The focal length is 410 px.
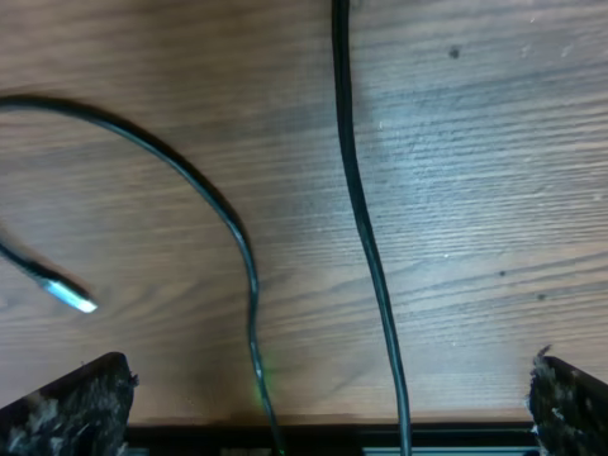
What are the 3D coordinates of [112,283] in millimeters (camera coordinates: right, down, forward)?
(-110, 32, 244)

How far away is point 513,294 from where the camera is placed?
0.212m

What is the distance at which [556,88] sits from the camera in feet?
0.445

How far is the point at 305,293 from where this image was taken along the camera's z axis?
231mm

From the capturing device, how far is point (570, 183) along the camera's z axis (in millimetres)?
161

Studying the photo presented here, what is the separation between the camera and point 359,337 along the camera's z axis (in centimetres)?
25.6

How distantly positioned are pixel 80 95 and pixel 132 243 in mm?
81

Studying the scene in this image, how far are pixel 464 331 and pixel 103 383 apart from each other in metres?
0.208

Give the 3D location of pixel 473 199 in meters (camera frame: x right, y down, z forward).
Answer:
(0.073, -0.012, 0.173)

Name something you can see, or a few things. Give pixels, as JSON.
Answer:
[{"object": "straight cord", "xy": [367, 241]}]

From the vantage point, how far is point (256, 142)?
0.167 metres

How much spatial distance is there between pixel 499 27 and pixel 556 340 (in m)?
0.194

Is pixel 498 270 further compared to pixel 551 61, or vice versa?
pixel 498 270

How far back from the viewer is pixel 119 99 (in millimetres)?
161

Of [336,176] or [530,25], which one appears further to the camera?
[336,176]

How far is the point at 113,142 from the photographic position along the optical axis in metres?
0.175

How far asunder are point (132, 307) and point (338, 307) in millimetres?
128

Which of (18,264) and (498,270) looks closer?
(498,270)
